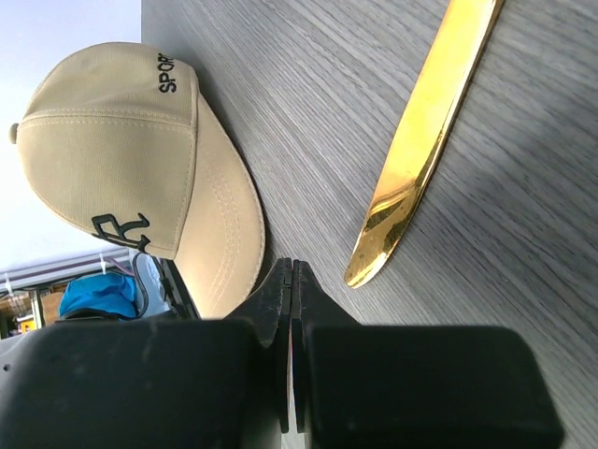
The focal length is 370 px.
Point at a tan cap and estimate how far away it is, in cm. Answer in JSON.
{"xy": [127, 153], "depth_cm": 24.1}
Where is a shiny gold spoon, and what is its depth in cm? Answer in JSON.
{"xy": [465, 27], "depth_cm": 10.2}
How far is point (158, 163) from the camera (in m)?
0.246
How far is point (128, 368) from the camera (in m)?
0.032
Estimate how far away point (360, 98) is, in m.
0.143
